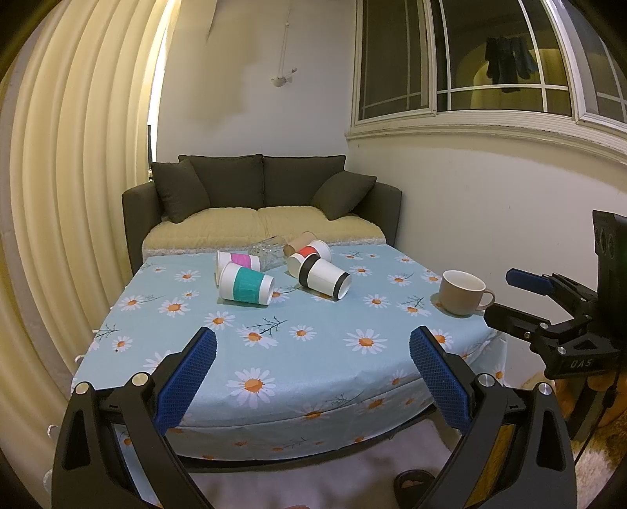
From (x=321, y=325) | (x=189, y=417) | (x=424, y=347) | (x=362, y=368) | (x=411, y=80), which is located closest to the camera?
(x=424, y=347)

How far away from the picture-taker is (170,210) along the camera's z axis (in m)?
0.987

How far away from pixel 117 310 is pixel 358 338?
0.457 meters

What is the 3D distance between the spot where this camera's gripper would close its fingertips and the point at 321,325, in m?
0.273

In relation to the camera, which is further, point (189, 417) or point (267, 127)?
point (267, 127)

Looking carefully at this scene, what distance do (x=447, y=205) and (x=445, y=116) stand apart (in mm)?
397

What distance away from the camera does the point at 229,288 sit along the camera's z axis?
1.342 ft

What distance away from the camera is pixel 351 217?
124.4cm

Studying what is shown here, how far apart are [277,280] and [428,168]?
2.800 ft

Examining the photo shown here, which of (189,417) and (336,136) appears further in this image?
(336,136)

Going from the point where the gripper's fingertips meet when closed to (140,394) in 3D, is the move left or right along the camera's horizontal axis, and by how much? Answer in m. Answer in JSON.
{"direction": "left", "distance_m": 0.058}

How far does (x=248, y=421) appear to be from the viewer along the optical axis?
253 millimetres

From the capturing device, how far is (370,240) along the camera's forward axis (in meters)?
1.132

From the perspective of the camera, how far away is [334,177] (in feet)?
4.516

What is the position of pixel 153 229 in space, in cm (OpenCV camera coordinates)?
(-72.6, -15.1, 90.6)

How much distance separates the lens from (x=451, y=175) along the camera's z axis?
82.3 cm

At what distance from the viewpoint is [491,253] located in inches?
26.93

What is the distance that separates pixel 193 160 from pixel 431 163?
127.6 cm

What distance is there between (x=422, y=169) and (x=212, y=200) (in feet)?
3.720

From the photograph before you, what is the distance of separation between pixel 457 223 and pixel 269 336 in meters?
0.835

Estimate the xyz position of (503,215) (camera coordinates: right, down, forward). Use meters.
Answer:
(0.631, -0.159, 0.616)

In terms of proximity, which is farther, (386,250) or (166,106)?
(166,106)

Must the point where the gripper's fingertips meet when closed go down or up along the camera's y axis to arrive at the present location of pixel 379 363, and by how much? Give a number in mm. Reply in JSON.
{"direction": "down", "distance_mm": 109}

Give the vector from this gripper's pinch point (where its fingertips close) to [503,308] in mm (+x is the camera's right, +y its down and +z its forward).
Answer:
(134, -2, 0)

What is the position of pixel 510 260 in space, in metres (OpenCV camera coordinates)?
(0.645, -0.006, 0.609)

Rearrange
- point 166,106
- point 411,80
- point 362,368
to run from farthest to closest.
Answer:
point 166,106 > point 411,80 > point 362,368

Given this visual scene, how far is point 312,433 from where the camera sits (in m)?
0.312
